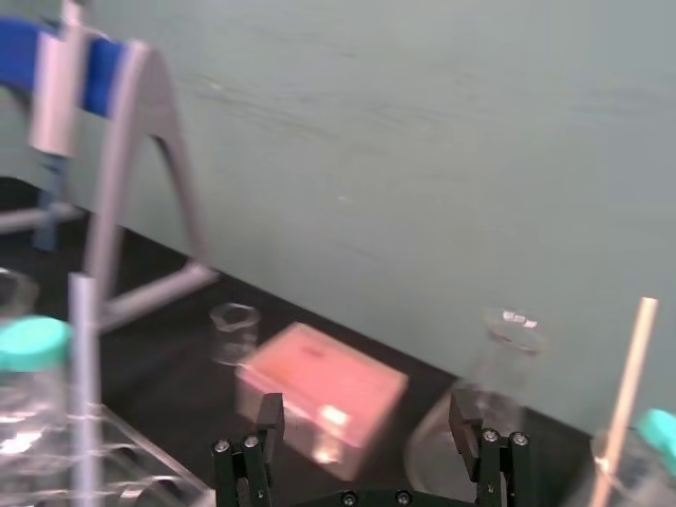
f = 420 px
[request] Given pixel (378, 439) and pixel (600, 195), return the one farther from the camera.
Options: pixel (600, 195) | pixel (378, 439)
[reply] pixel (600, 195)
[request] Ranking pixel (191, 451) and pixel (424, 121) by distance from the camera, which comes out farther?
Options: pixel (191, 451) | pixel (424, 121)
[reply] pixel (424, 121)
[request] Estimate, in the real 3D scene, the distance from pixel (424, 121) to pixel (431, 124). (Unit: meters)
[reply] 0.012 m
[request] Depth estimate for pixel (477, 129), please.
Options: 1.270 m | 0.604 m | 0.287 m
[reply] 0.604 m
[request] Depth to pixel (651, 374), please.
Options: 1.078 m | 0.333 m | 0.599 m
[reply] 0.599 m
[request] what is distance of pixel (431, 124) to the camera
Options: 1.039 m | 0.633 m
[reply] 0.633 m
